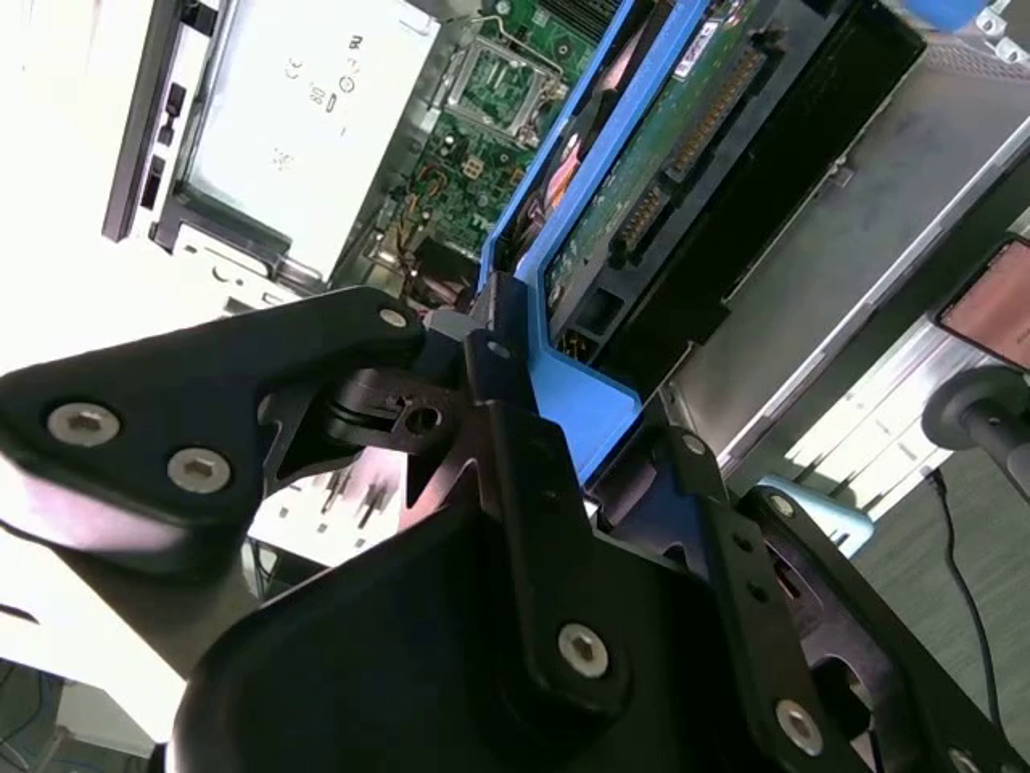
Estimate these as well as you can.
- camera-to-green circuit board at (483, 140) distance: 16 inches.
